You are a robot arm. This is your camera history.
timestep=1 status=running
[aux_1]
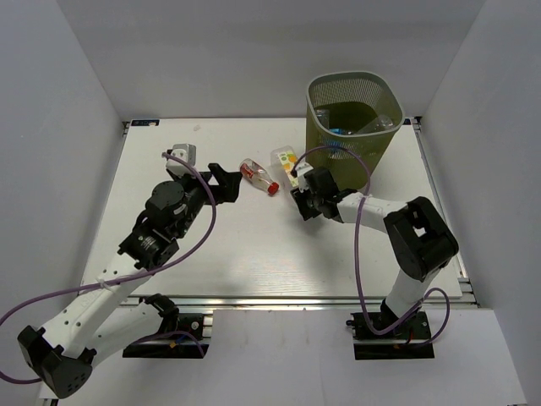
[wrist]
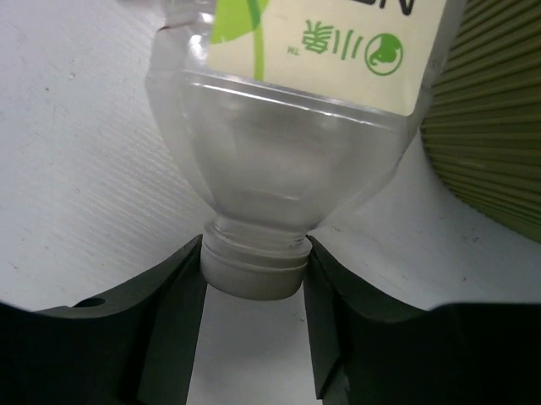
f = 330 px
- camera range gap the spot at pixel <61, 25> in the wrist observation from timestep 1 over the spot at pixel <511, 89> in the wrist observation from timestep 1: 1.7 in
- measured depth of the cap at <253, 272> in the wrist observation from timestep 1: 4.3 in
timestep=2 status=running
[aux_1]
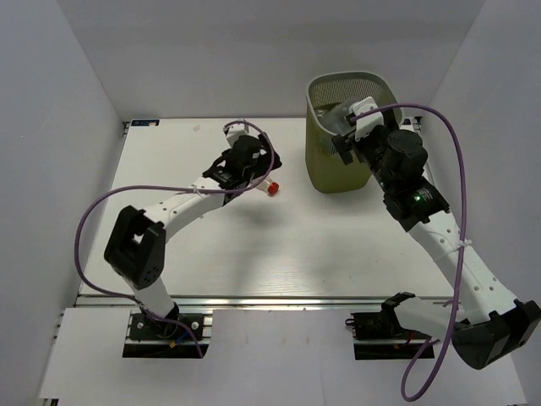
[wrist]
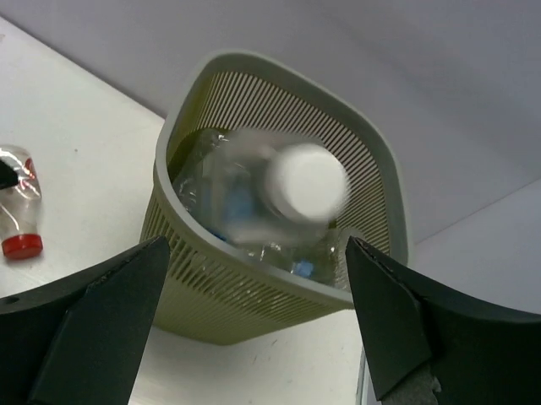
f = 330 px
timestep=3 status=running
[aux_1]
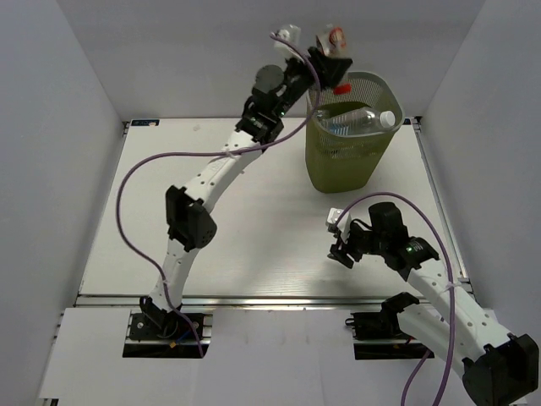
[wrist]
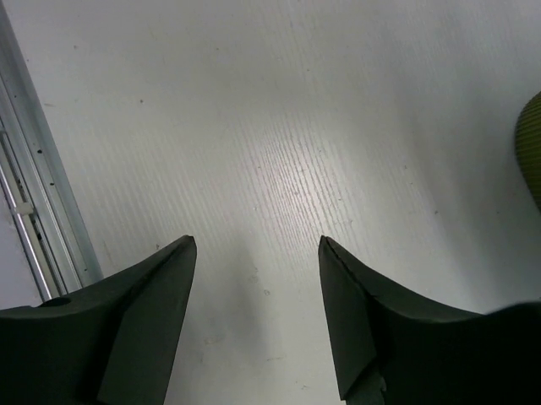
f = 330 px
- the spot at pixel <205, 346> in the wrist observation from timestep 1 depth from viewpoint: 6.9 in
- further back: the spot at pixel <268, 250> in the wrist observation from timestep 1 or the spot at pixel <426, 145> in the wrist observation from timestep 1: the spot at pixel <426, 145> in the wrist observation from timestep 1
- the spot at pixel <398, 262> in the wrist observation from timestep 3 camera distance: 10.3 in
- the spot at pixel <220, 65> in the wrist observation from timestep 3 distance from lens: 9.8 in
